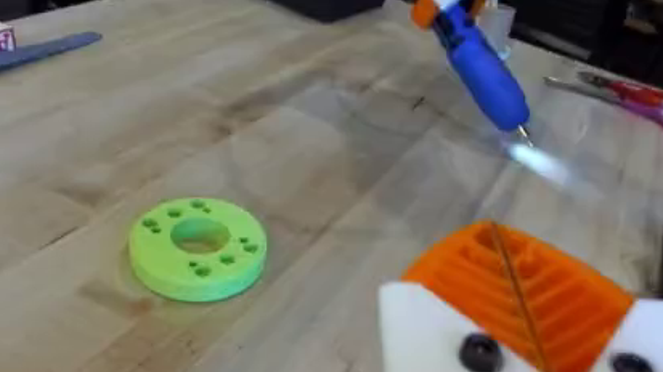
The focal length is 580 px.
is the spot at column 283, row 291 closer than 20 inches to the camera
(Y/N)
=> Y
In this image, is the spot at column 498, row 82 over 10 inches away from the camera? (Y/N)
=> Y
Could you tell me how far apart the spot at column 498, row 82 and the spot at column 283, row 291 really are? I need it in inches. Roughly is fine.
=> 12 inches
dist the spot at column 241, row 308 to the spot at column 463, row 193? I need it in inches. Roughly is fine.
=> 10 inches
